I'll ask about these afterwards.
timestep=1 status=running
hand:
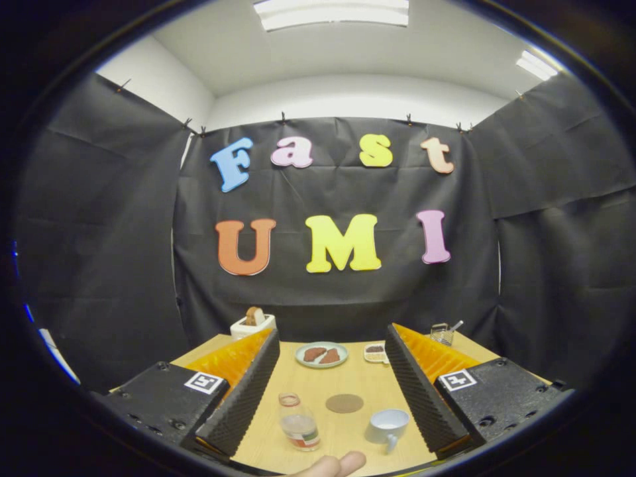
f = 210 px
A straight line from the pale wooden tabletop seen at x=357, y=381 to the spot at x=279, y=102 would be 1.84 m long.
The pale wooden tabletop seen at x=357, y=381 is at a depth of 0.50 m.
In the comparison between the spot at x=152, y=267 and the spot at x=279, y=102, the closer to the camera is the spot at x=152, y=267.
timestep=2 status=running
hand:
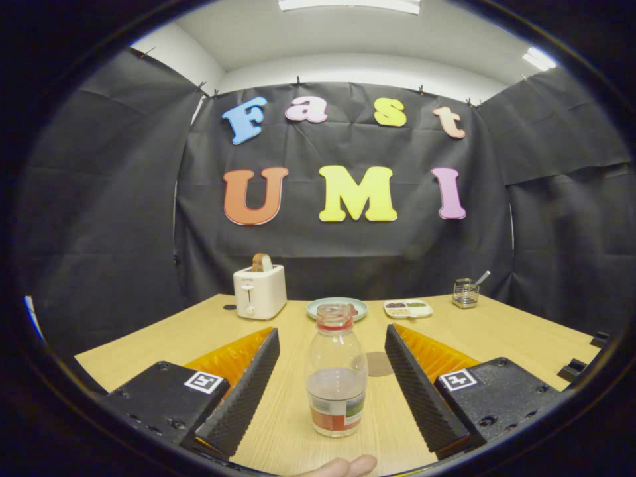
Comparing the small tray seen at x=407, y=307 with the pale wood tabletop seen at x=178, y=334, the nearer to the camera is the pale wood tabletop.
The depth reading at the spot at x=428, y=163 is 0.89 m.
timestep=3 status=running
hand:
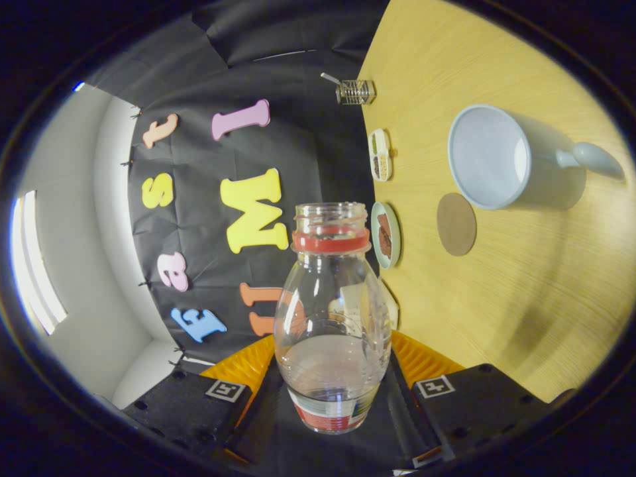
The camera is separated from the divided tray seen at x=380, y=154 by 0.45 m.
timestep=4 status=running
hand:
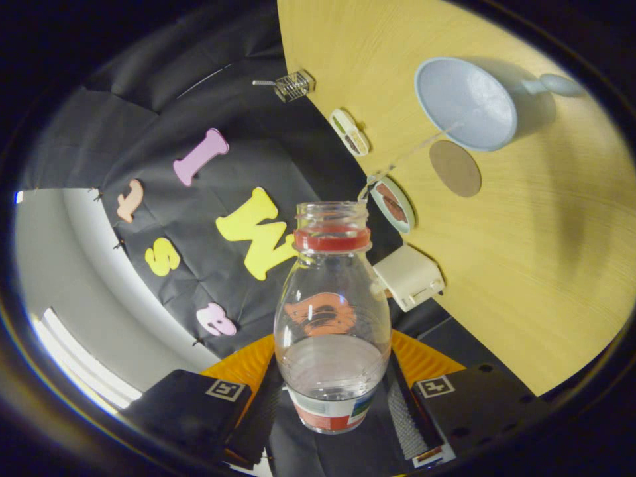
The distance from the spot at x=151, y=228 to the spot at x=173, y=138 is 0.48 m.
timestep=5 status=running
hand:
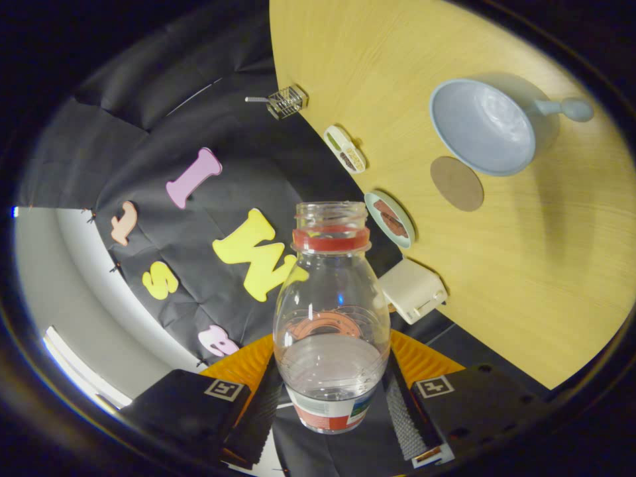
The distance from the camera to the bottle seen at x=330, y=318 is 0.09 m.
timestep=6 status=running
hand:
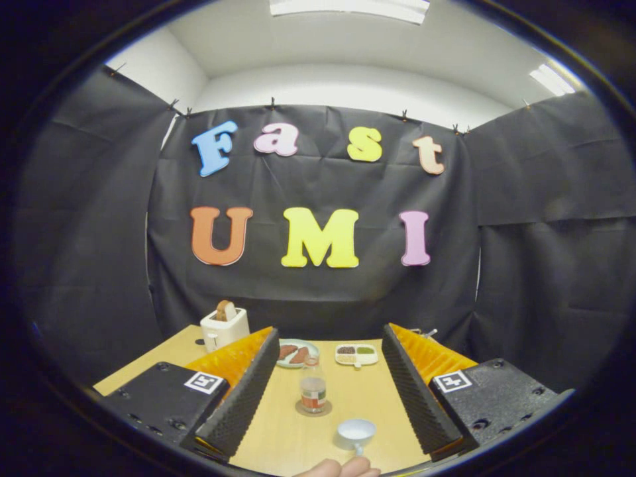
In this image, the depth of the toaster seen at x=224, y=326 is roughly 0.61 m.
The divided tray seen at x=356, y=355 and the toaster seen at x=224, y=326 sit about 0.50 m from each other.
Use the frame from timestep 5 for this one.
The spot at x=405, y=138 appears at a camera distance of 0.28 m.
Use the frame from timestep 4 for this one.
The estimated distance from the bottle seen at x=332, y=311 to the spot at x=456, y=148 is 0.28 m.
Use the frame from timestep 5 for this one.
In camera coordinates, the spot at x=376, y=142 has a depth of 0.35 m.
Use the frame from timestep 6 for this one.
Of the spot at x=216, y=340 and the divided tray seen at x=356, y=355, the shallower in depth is the spot at x=216, y=340.
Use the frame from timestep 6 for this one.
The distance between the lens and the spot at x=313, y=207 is 0.96 m.
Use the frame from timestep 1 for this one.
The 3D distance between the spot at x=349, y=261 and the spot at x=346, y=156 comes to 0.62 m.
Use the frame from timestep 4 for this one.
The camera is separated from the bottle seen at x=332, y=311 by 0.09 m.
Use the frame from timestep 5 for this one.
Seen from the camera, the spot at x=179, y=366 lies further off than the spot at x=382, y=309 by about 0.72 m.
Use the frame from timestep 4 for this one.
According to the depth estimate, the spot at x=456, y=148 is 0.21 m from the camera.
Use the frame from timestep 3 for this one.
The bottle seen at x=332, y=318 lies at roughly 0.09 m from the camera.
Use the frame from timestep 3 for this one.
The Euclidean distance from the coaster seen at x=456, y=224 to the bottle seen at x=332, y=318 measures 0.26 m.
